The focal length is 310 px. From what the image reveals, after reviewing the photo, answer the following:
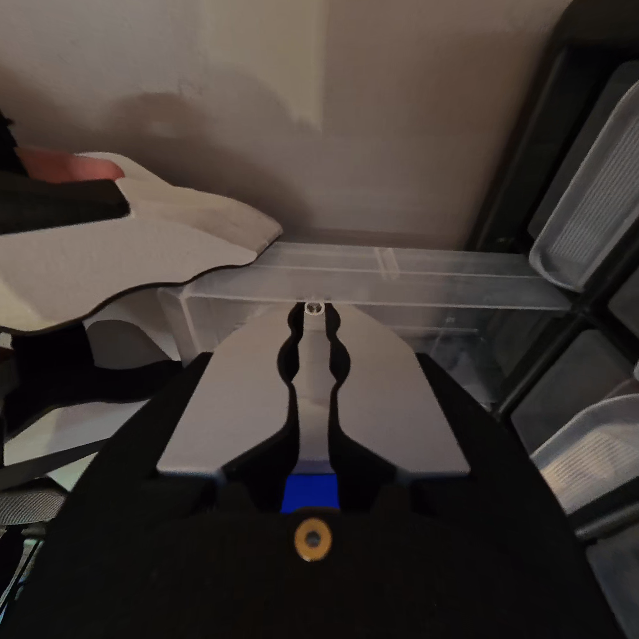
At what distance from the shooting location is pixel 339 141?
12.2 centimetres

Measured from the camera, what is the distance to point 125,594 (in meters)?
0.042

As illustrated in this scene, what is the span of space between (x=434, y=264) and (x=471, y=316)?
0.051m

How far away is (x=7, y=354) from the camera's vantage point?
0.114 meters

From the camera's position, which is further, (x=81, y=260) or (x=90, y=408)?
(x=90, y=408)

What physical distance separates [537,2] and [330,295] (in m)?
0.110

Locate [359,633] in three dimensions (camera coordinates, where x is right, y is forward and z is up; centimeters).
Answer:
(0.5, 3.9, -4.1)

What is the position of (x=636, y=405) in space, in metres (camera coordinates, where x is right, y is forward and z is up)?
(0.075, 0.073, -0.020)

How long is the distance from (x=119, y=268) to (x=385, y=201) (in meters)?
0.107

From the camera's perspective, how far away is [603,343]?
0.299 feet

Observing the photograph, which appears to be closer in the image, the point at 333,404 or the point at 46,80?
the point at 333,404

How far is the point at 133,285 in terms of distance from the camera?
8.5cm

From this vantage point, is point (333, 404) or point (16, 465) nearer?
point (333, 404)

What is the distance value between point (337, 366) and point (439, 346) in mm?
88

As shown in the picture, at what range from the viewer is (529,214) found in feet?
0.402

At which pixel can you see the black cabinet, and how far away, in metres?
(538, 180), 0.114 metres

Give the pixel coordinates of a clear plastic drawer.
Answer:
[407,276]

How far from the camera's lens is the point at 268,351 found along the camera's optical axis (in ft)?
0.311

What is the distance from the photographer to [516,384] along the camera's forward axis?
0.122 metres
